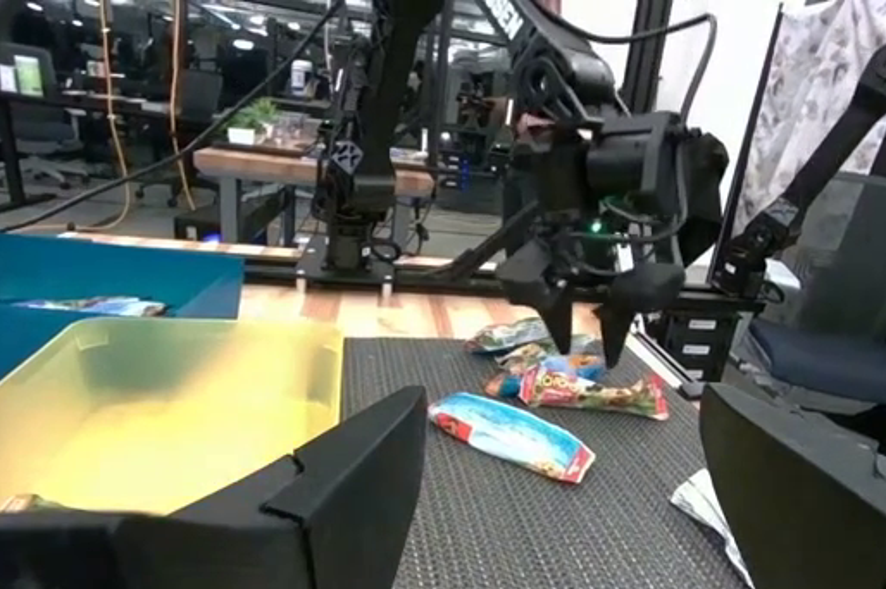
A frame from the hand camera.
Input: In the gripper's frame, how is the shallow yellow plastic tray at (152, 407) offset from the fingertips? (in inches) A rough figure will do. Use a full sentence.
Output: It's 11 in to the left, 6 in down and 11 in forward.
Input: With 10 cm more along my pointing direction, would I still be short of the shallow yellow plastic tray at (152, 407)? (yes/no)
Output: yes
